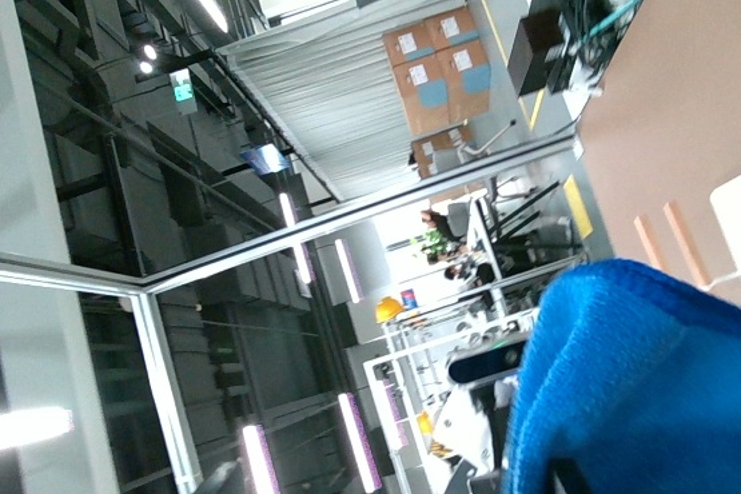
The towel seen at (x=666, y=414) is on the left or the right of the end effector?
right
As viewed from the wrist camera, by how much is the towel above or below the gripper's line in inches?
0.9 in up
